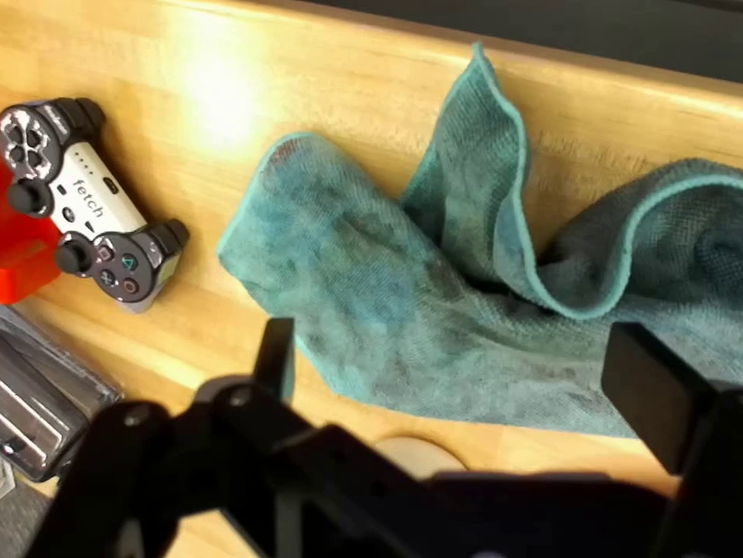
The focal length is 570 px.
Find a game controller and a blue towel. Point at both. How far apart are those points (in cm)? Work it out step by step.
Game controller: pixel (83, 201), depth ≈ 34.3 cm
Blue towel: pixel (441, 334), depth ≈ 28.4 cm
Offset across the image ≈ 21.9 cm
Depth offset = 34.3 − 28.4 = 5.9 cm
Total distance = √(offset across the image² + depth offset²) = √(21.9² + 5.9²) = 22.7 cm
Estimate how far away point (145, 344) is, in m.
0.452
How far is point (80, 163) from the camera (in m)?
0.338
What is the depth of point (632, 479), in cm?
31.6
